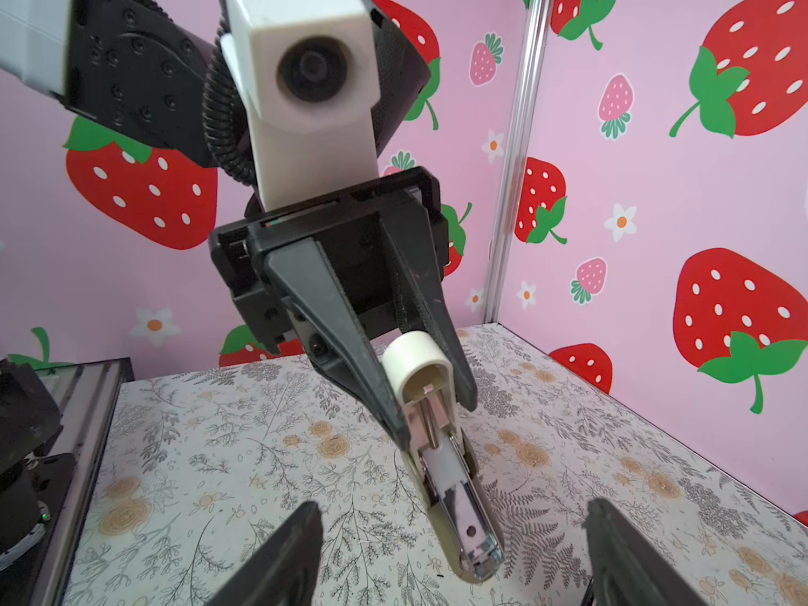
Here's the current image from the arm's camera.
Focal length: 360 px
**how far forward along the gripper's axis is the small cream stapler at pixel (x=458, y=505) relative to the finger tips
Give it in mm. A rough figure will do. Tell me briefly.**
Still 34 mm.

**aim check on the small cream stapler at pixel (x=458, y=505), tolerance 20 mm
Reply YES or NO.**
NO

